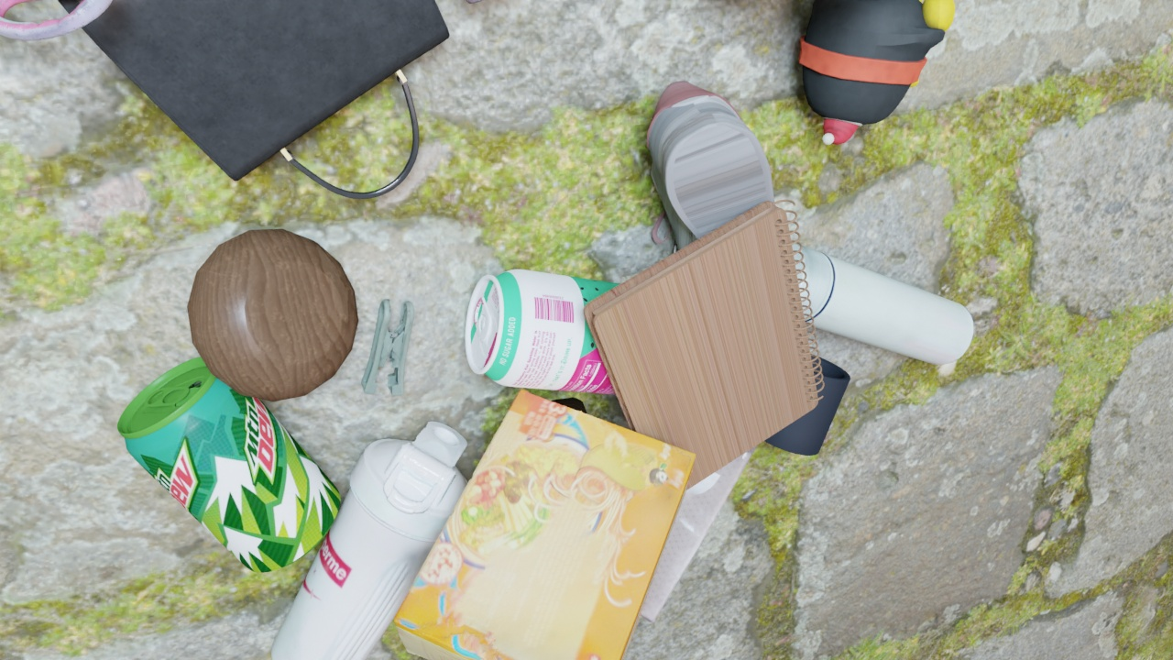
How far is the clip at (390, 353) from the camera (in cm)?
63.2
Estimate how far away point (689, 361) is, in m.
0.631
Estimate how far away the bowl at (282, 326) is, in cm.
56.0
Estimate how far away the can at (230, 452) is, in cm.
58.8
